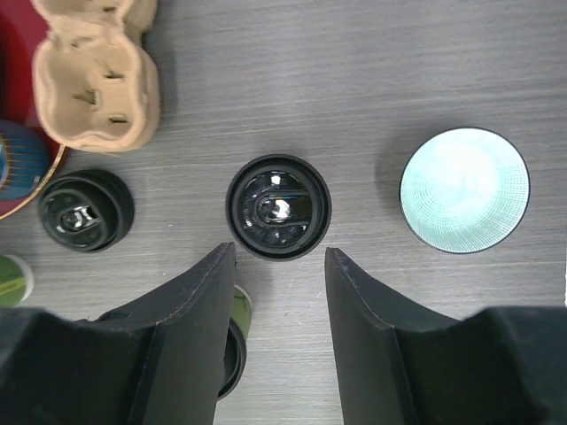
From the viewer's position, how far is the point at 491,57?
346 mm

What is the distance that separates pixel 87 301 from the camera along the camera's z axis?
1.351 ft

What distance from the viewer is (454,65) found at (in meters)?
0.350

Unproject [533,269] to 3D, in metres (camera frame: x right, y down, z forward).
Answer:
(0.263, 0.061, 0.363)

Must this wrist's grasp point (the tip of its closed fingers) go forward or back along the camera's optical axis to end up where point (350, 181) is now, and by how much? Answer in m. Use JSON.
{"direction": "forward", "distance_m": 0.221}

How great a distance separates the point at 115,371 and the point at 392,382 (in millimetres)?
46

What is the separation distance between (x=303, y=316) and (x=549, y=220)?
279 mm

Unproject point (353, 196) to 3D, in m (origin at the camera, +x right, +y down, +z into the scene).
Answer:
(0.074, -0.017, 0.372)

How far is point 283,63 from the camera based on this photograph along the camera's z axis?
36.4cm

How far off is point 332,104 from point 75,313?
387mm

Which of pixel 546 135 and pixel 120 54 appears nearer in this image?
pixel 120 54

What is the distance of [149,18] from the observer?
32.6cm

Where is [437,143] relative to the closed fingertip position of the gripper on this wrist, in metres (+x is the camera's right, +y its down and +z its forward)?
(0.143, -0.081, 0.167)

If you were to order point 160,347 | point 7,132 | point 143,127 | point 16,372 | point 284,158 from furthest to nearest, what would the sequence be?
point 7,132
point 143,127
point 284,158
point 160,347
point 16,372

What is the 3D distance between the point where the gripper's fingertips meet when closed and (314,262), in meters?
0.239

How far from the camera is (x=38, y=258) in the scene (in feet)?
1.351

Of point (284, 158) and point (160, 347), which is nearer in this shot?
point (160, 347)

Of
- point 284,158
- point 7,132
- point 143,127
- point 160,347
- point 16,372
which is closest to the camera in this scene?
point 16,372

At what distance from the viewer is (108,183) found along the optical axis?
1.205ft

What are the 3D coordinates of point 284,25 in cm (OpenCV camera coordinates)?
(0.0, -19.6, 36.0)

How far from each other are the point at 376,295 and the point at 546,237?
0.368 meters

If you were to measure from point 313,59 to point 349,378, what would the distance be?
33.7 centimetres

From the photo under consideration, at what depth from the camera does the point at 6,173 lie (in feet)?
1.101

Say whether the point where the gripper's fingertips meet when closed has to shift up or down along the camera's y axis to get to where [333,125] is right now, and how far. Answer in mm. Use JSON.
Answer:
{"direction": "up", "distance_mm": 110}

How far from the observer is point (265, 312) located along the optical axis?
0.394 meters

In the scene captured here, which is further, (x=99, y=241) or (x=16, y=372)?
(x=99, y=241)

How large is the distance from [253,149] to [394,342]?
1.103ft
